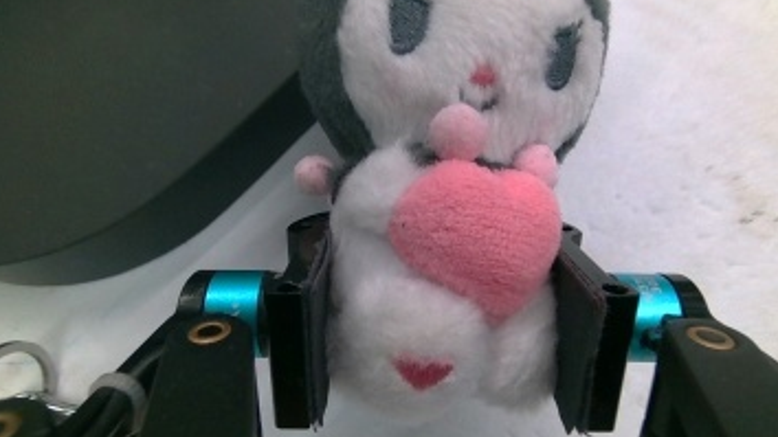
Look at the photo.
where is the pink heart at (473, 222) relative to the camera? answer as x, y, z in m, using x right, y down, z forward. (0.011, -0.001, 0.060)
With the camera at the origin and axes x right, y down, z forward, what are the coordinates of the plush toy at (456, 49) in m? (0.010, -0.025, 0.066)
